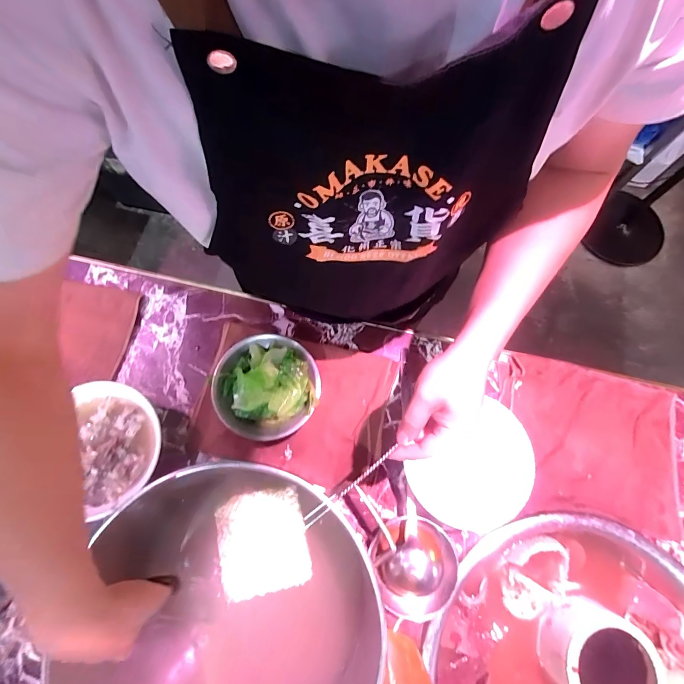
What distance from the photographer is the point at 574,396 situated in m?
0.586

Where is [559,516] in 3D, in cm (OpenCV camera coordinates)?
(31.2, 24.9, 52.5)

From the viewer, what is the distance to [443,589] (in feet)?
1.545

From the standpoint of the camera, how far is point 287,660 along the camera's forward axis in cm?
50.7

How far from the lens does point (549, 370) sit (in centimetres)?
59.7

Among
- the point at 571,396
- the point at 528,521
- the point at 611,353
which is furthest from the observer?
the point at 611,353

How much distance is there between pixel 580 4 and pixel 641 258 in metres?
1.885

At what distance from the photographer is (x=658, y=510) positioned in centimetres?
53.6

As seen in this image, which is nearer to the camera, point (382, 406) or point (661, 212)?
point (382, 406)

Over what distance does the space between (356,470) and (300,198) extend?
0.404 meters

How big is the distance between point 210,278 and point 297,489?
53.01 inches

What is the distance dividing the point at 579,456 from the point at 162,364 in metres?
0.666

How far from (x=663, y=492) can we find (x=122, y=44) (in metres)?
0.784

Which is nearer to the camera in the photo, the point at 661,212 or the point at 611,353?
the point at 611,353

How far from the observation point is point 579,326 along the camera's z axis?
4.939 ft

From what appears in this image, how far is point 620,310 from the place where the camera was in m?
1.498

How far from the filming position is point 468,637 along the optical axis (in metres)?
0.529

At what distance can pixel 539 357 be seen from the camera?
1.967 feet

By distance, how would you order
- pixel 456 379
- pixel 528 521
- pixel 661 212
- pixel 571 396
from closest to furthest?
pixel 456 379 < pixel 528 521 < pixel 571 396 < pixel 661 212

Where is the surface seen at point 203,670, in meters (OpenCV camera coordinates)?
(-0.187, 0.443, 0.495)

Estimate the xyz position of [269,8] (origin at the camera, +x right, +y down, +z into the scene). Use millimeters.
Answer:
(-35, -158, 174)

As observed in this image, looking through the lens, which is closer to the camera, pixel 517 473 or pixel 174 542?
pixel 517 473

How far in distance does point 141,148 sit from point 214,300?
1.361 feet
